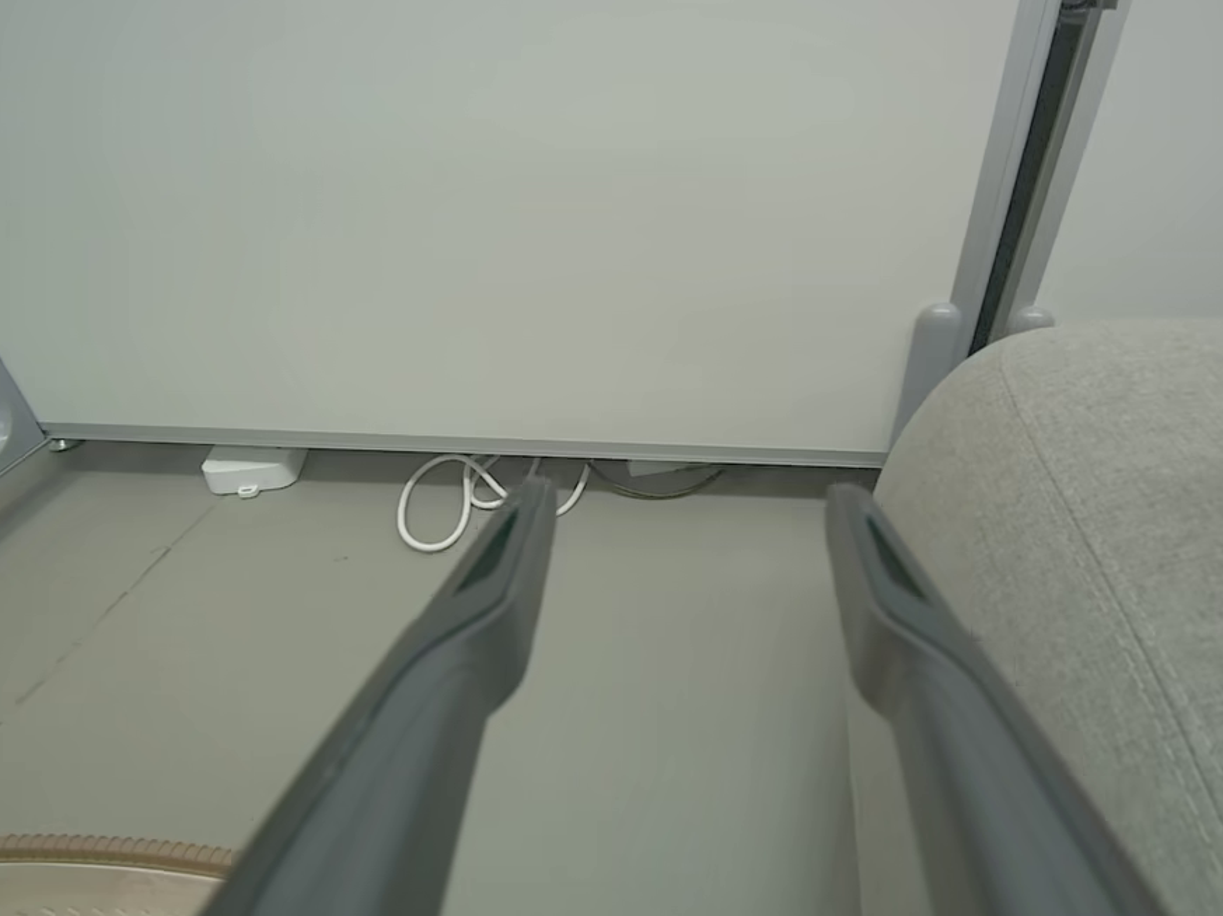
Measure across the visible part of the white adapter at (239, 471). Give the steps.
Actual size ≈ 10.1 cm
Endpoints: (202, 470), (298, 474)
Size in pixels = √((298 − 202)² + (474 − 470)²) = 96 px
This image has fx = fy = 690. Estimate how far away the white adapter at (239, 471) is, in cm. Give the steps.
Depth = focal length × actual size ÷ size in pixels = 690 × 10.1 ÷ 96 = 72.6 cm
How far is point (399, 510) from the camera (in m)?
0.737
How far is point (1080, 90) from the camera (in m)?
0.503
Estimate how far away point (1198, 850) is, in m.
0.147
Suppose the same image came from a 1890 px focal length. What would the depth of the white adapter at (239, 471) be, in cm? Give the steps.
Depth = focal length × actual size ÷ size in pixels = 1890 × 10.1 ÷ 96 = 198.8 cm
